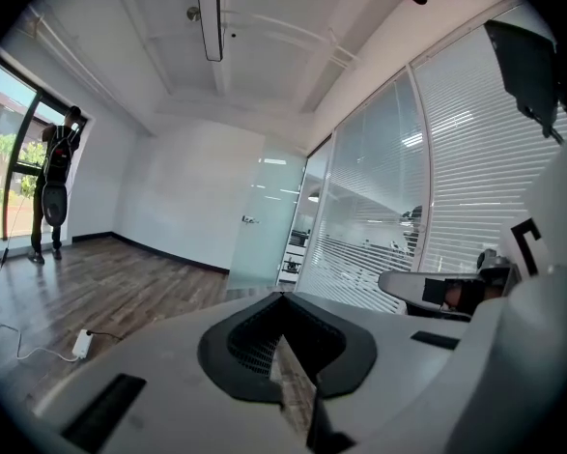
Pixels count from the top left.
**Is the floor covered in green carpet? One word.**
No

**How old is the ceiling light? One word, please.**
Unknown

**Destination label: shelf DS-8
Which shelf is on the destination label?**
Shelf DS-8

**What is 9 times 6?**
9 times 6 is 54.

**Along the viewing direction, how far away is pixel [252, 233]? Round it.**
2.1 m

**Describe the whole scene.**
This is a wide-angle view of a mostly empty room with white walls and a wood-look floor. A person in dark clothing stands by a window on the left, and a glass door and glass panels with blinds are on the right. Pale machine parts and a dark gripper fill the foreground.

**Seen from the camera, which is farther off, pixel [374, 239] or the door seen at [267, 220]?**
the door seen at [267, 220]

